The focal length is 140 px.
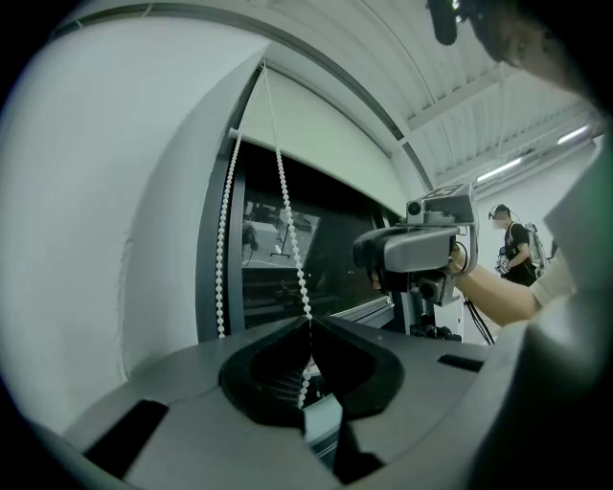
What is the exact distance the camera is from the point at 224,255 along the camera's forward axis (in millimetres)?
279

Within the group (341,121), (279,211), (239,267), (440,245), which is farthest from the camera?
(341,121)

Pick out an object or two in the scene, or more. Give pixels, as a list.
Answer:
- pale fabric roller blind (316, 123)

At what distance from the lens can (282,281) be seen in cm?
35.1

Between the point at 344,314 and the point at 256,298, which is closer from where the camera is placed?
the point at 256,298

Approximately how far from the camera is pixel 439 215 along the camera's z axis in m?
0.135

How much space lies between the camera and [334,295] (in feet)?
1.426

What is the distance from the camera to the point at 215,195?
25.1 cm

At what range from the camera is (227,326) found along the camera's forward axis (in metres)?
0.239

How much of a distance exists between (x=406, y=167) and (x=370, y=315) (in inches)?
55.16

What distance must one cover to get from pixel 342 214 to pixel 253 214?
357 millimetres

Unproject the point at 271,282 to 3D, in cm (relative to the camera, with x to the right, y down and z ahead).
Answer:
(-8.3, 9.0, 33.5)

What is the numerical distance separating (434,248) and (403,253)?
0.037 m

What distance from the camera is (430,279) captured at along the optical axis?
137 mm

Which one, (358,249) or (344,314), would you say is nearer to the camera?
(358,249)

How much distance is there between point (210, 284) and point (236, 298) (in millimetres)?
68

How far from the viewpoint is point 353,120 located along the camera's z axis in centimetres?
86.9

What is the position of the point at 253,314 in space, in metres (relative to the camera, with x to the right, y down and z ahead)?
(-0.115, 0.151, 0.286)
